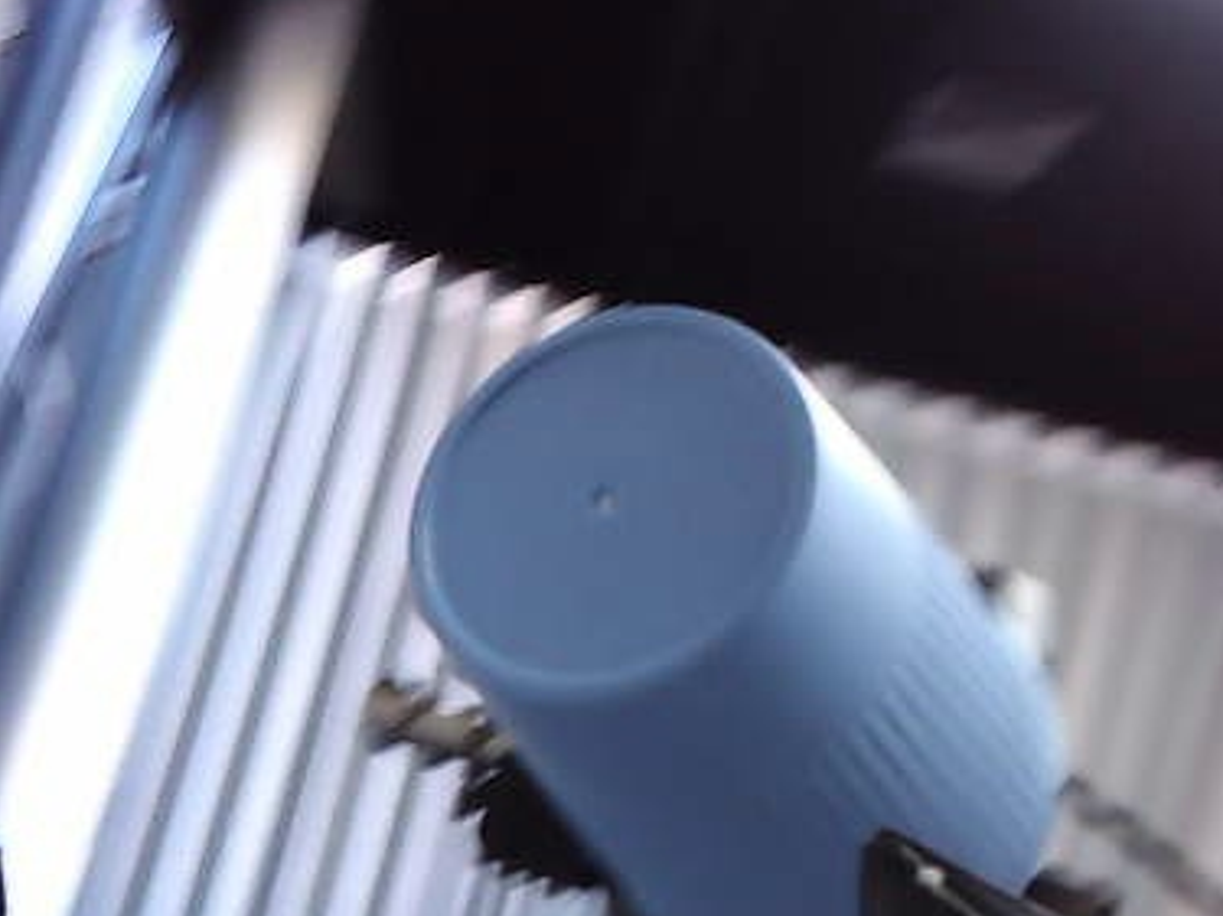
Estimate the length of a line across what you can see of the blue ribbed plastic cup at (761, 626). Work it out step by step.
Real span ~ 7.4 cm
Opposite edges: (540, 778), (920, 519)
Span in pixels = sqrt((920 - 540)**2 + (778 - 519)**2) = 460 px
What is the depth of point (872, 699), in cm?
21.9
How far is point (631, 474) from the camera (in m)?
0.229
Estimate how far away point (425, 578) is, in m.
0.244
